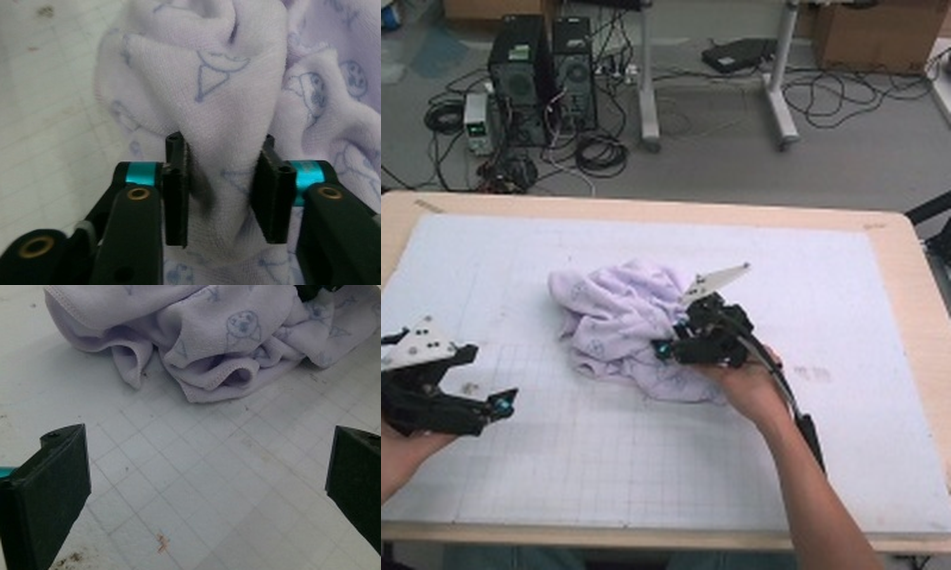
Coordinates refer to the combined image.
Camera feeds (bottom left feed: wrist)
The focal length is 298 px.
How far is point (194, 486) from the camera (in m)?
0.20
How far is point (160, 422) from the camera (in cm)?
22.5
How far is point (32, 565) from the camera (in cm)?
6.8
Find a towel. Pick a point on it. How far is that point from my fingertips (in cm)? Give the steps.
Where the fingertips would meet: at (204, 445), depth ~ 11.4 cm
Towel: at (210, 323), depth ~ 20.3 cm
Forward = object depth - fingertip depth = 20.3 - 11.4 = 8.9 cm
Right of the fingertips ~ 1.2 cm
Down from the fingertips ~ -7.7 cm
Distance = sqrt(forward**2 + right**2 + down**2) = sqrt(8.9**2 + 1.2**2 + (-7.7)**2) = 11.8 cm
